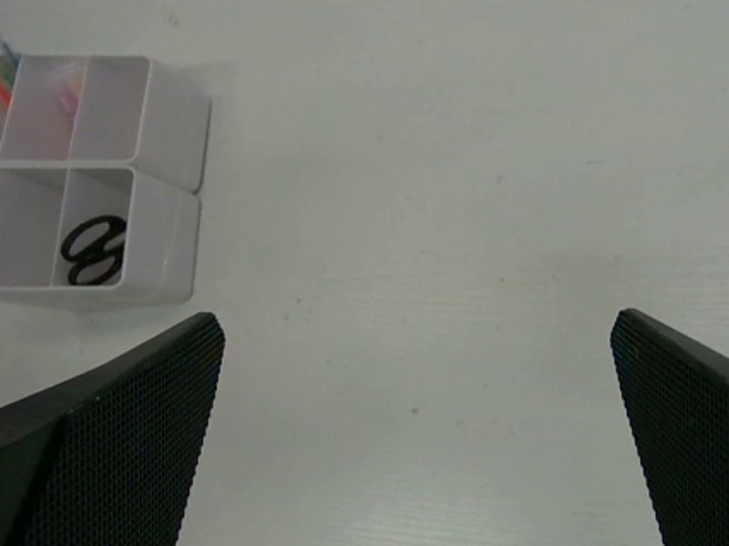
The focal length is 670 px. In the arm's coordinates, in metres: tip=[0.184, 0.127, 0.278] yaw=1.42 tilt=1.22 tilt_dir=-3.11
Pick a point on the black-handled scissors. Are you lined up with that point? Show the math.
Black-handled scissors: pixel (94, 253)
Spot straight below the gripper: (628, 393)
Offset right in the image: about -0.375 m
Offset up in the image: about 0.110 m
Image right, in the arm's axes = (cos(yaw), sin(yaw)) = (cos(1.42), sin(1.42)) = (0.150, 0.989)
Image up, in the arm's axes = (-sin(yaw), cos(yaw)) = (-0.989, 0.150)
Move = offset right * image right + offset up * image up = -0.375 * (0.150, 0.989) + 0.110 * (-0.989, 0.150) = (-0.165, -0.354) m
New position = tip + move = (0.184, 0.127) + (-0.165, -0.354) = (0.019, -0.227) m
Length of the move = sqrt((-0.165)^2 + (-0.354)^2) = 0.391 m
Lined up (within 0.02 m)? 0.391 >= 0.02, so no
